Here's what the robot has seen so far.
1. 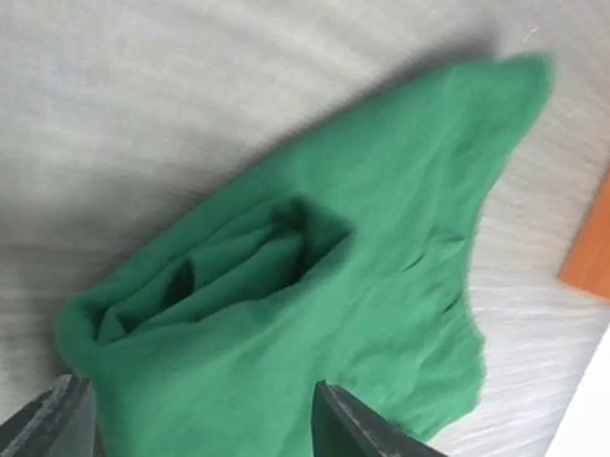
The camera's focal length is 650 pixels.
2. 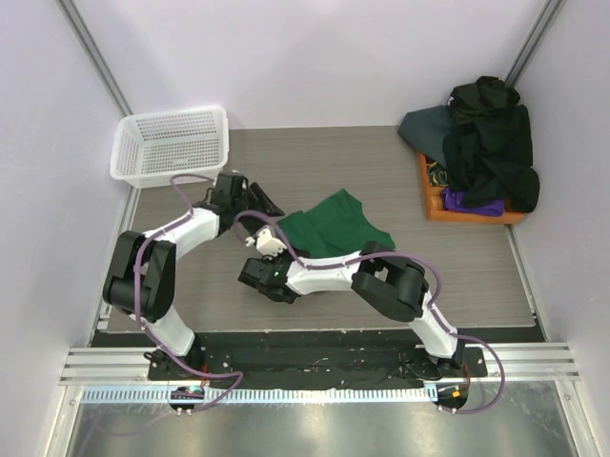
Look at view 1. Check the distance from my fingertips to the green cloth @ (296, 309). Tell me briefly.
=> The gap between the jaw tips and the green cloth @ (296, 309) is about 3.0 inches.
